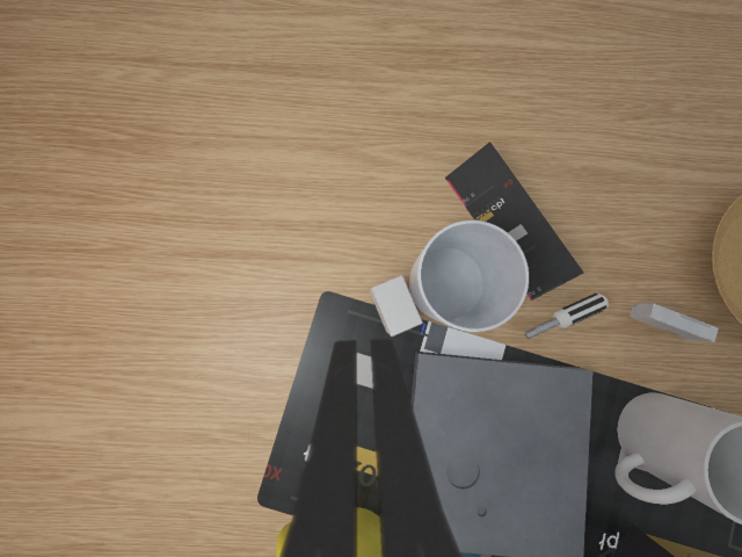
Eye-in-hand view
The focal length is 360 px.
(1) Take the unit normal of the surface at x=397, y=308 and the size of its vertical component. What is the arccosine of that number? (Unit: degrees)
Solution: 0°
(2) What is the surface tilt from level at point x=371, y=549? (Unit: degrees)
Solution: 89°
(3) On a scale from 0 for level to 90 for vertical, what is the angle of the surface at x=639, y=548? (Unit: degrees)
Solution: 90°
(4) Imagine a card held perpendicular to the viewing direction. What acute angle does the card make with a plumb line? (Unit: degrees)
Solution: 85°
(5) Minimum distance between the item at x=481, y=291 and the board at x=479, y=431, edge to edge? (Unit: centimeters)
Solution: 3.1 centimetres
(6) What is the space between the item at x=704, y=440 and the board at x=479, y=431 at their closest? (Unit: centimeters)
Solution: 2.1 centimetres
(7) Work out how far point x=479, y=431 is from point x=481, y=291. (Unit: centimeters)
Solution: 13.1 centimetres
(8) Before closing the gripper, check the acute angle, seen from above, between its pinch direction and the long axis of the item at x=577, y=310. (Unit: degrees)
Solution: 22°
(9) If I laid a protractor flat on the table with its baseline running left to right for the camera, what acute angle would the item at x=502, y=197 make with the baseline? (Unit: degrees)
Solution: 56°
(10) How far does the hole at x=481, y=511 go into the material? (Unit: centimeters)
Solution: 0.4 centimetres
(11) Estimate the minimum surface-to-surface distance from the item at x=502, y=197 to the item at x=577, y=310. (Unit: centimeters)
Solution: 2.1 centimetres
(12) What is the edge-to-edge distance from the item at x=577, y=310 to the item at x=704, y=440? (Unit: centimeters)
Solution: 9.2 centimetres
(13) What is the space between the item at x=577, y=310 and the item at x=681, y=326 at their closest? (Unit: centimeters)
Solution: 3.1 centimetres
